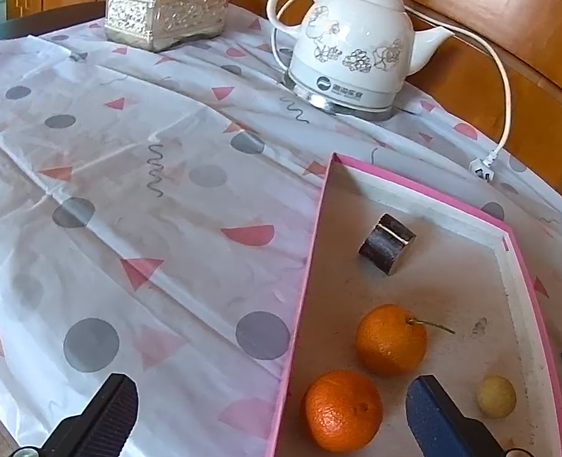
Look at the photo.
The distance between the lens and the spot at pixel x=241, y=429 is 168mm.
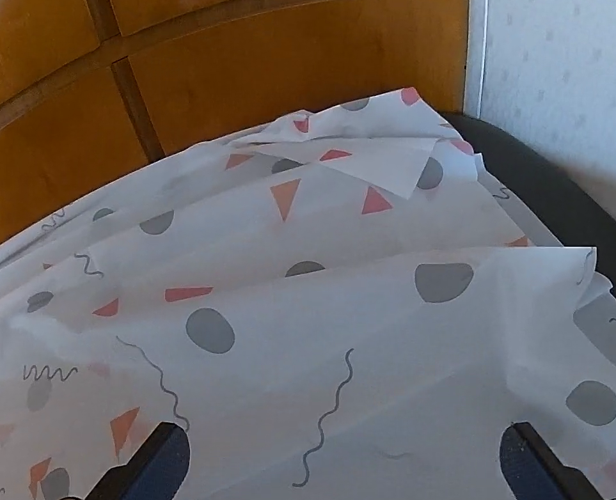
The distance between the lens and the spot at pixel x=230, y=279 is 292mm.
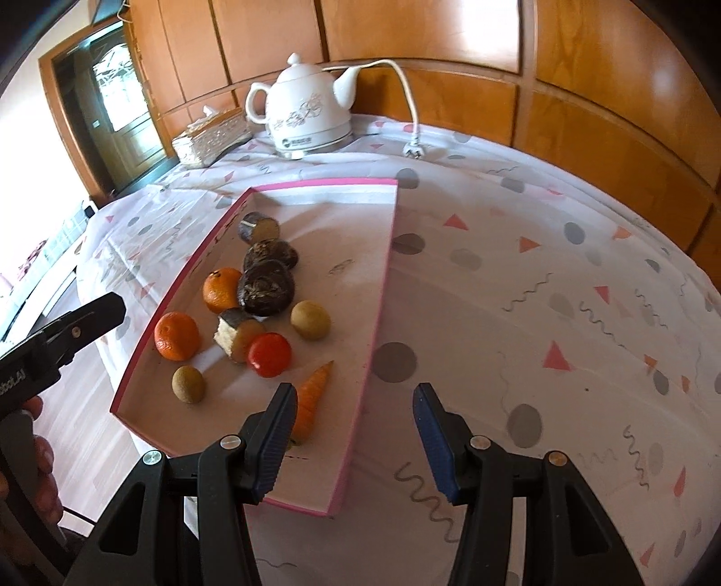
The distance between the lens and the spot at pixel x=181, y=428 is 168mm.
